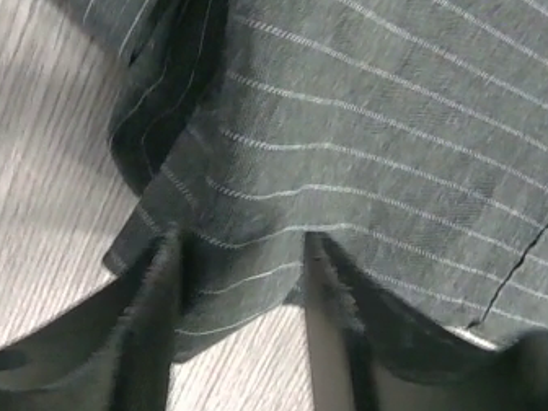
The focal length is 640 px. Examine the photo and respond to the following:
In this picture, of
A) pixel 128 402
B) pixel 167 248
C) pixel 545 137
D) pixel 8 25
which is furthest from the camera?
pixel 545 137

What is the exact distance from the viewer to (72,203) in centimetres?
18.9

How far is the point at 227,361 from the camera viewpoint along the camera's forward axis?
0.25m

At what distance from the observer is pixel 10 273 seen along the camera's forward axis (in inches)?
7.46

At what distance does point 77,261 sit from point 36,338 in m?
0.12

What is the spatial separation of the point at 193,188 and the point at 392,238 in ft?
0.23

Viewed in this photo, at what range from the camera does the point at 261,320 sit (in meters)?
0.25

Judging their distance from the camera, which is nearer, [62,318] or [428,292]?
[62,318]

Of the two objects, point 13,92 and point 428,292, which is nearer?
point 13,92

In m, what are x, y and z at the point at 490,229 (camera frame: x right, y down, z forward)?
(0.068, 0.007, 0.204)

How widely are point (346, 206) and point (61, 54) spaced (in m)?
0.09

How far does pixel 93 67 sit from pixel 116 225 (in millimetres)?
51

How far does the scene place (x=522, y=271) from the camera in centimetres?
22.0

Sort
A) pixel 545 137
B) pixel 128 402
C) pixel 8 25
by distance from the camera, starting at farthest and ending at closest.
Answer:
pixel 545 137
pixel 8 25
pixel 128 402

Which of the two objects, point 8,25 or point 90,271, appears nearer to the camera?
point 8,25

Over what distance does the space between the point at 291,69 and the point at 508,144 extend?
0.289 ft

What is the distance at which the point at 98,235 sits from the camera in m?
0.20

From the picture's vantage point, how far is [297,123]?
141 mm

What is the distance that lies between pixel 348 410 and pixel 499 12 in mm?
128

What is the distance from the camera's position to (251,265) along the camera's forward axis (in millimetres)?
147

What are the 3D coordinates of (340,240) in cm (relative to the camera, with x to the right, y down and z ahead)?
(1.8, 0.9, 17.4)

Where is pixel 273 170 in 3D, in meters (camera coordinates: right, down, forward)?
(0.000, -0.008, 0.140)

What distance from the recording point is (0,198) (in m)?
0.18
